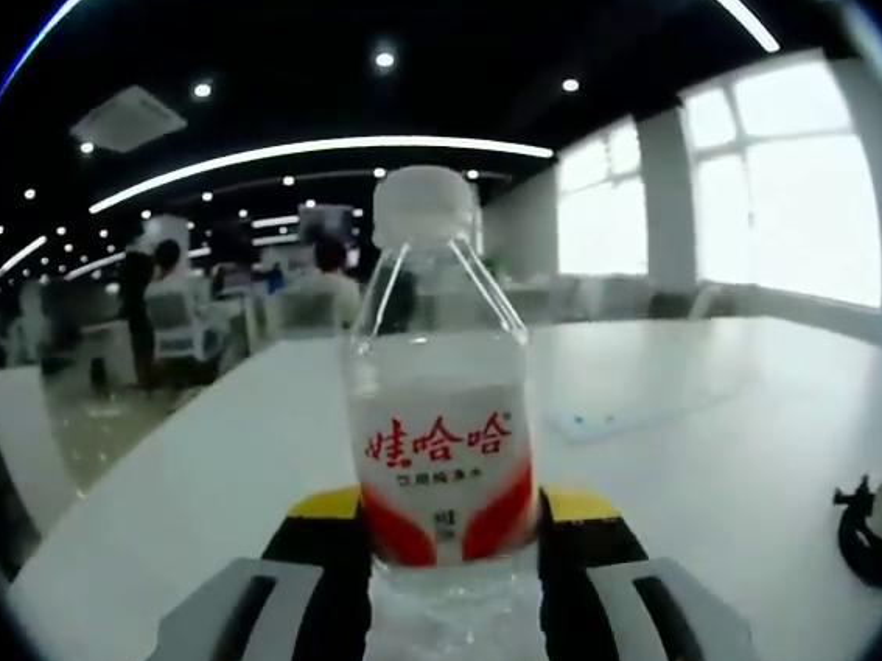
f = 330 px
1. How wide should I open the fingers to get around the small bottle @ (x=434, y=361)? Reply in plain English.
The small bottle @ (x=434, y=361): about 46 millimetres.
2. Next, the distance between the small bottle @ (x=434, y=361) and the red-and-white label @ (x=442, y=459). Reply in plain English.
About 23 millimetres.
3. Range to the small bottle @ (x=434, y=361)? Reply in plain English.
It's 79 millimetres away.
